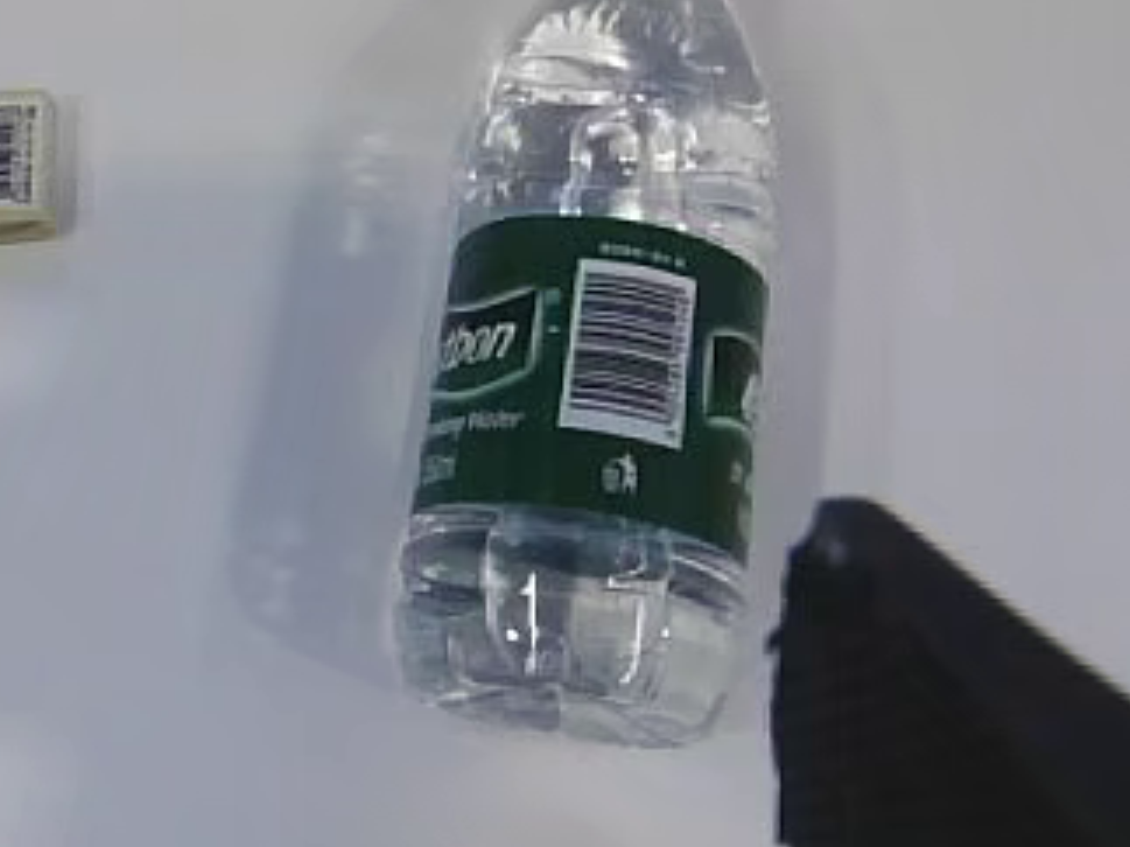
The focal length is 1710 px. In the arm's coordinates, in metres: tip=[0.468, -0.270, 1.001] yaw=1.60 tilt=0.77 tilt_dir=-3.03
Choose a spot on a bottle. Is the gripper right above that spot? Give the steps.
Bottle: pixel (571, 561)
Going straight down, the gripper lands at: (403, 717)
Offset right in the picture ~ 0.030 m
Offset up in the picture ~ 0.021 m
Picture right, in the arm's axes = (cos(yaw), sin(yaw)) = (cos(1.60), sin(1.60)) = (-0.029, 1.000)
Picture up, in the arm's axes = (-sin(yaw), cos(yaw)) = (-1.000, -0.029)
Move = offset right * picture right + offset up * picture up = 0.030 * (-0.029, 1.000) + 0.021 * (-1.000, -0.029) = (-0.022, 0.029) m
New position = tip + move = (0.468, -0.270) + (-0.022, 0.029) = (0.446, -0.241) m
Distance to move = sqrt((-0.022)**2 + 0.029**2) = 0.036 m
Lined up (within 0.02 m)? 0.036 >= 0.02, so no
